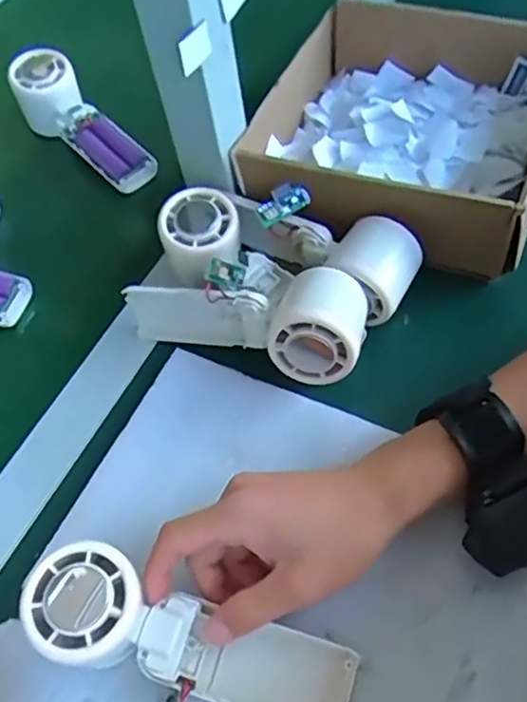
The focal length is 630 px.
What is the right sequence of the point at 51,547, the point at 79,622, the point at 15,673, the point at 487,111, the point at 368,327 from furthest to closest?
the point at 487,111
the point at 368,327
the point at 51,547
the point at 15,673
the point at 79,622

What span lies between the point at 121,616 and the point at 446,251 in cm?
31.7

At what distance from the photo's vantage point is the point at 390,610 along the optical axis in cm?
33.4

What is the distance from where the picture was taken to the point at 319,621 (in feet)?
1.116

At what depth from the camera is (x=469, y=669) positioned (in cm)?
31.8

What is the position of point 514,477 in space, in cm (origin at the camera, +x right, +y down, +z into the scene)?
(13.2, 6.7, 33.2)

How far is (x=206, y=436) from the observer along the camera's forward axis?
0.404 m

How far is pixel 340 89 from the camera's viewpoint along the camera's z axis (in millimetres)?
565

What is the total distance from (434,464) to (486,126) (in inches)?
11.93

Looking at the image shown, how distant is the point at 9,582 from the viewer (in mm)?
376

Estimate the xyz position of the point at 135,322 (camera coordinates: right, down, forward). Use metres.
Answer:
(-0.093, -0.020, 0.460)

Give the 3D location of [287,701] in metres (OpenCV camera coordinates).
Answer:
(0.012, 0.171, 0.308)

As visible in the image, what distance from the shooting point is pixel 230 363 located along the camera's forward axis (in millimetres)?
432

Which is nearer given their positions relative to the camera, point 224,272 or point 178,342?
point 224,272

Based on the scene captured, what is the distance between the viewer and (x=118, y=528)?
0.380 m

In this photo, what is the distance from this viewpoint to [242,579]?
346mm

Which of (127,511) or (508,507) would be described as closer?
(508,507)

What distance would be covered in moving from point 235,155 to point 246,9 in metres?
0.474

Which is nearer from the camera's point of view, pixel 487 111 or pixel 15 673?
pixel 15 673

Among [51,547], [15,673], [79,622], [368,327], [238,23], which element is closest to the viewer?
[79,622]

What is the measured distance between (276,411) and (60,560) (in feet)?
0.515

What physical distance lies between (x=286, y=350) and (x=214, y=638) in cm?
16.8

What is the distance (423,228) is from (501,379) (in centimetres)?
11.7
